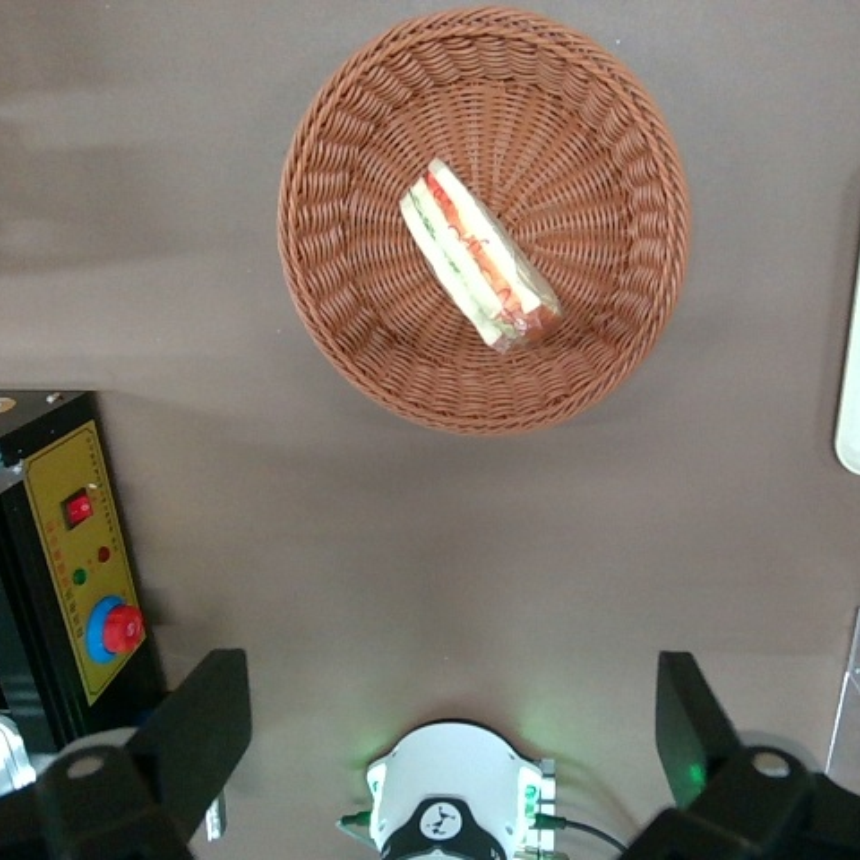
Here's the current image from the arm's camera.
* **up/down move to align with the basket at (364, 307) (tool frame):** 9.1 cm up
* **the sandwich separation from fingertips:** 34.4 cm
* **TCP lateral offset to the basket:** 10.2 cm left
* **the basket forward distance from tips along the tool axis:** 41.6 cm
